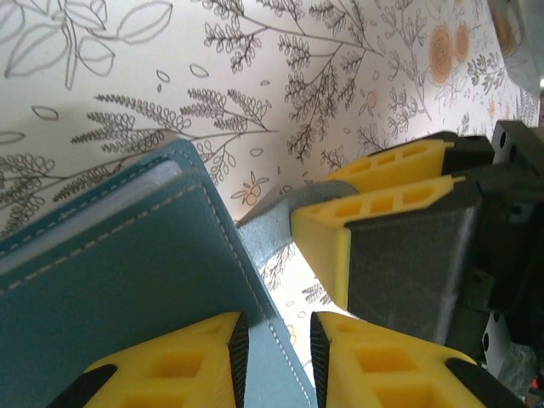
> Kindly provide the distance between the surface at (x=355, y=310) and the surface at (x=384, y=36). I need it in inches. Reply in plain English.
The distance from the surface at (x=355, y=310) to the surface at (x=384, y=36) is 5.9 in.
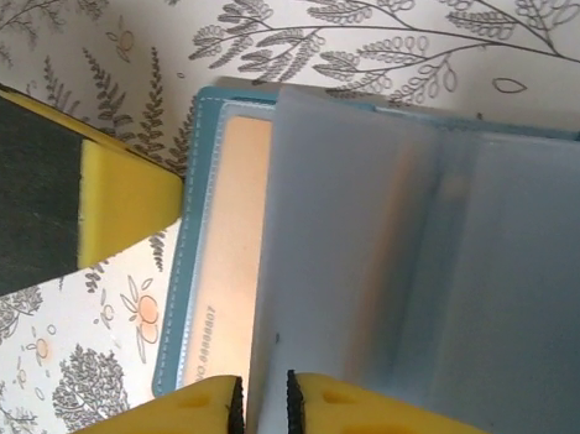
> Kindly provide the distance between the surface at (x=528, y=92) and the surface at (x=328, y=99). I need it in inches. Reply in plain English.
The distance from the surface at (x=528, y=92) to the surface at (x=328, y=99) is 1.9 in.
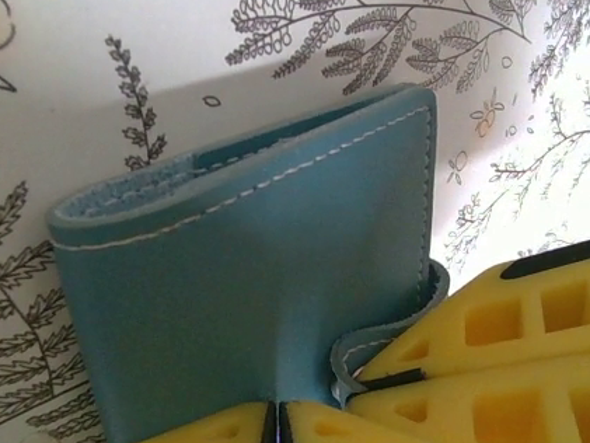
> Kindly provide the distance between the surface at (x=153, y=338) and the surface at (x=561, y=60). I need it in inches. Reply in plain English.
The distance from the surface at (x=153, y=338) to the surface at (x=561, y=60) is 6.5 in.
